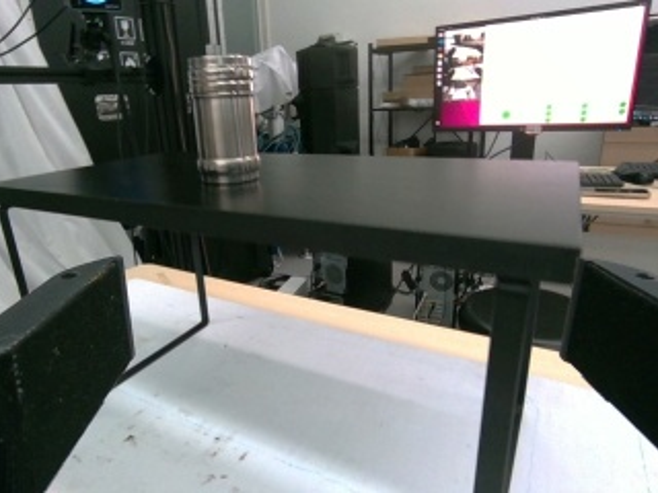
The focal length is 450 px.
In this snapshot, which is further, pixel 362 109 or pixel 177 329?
pixel 362 109

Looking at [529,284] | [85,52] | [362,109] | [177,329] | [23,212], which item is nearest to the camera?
[529,284]

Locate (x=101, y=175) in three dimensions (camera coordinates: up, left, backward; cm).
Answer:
(5.7, 18.4, -35.1)

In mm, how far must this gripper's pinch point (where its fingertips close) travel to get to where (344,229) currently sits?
84

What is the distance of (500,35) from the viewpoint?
57.98 inches

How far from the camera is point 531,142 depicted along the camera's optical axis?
1609mm

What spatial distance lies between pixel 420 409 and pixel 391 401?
0.086 ft

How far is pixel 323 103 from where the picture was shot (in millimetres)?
2442

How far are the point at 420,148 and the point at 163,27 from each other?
2.111 meters

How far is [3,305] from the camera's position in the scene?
1.587 m

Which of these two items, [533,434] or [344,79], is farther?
[344,79]

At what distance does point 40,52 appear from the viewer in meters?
1.658

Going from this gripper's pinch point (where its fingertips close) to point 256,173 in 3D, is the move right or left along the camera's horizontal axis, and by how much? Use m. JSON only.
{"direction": "left", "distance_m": 0.052}

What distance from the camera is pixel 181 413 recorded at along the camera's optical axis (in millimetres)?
399

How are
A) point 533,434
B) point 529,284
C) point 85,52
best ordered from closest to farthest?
point 529,284 → point 533,434 → point 85,52

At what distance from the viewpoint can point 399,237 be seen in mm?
185

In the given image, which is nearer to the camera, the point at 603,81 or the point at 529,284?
the point at 529,284

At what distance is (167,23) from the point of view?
4.230 feet

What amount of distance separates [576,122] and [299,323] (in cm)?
130.1

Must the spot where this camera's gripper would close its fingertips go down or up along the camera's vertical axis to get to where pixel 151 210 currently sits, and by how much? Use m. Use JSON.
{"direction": "up", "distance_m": 0.027}

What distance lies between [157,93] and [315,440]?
50.53 inches

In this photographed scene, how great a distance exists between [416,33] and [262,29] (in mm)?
1202

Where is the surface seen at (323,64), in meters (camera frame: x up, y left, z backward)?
(0.971, 0.030, -2.378)

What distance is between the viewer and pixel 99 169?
384 mm

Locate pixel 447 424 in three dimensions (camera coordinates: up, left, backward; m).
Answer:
(-0.150, -0.099, -0.383)

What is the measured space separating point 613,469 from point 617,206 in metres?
0.976

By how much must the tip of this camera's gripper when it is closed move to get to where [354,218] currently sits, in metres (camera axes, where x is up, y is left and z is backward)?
(0.019, -0.009, -0.088)
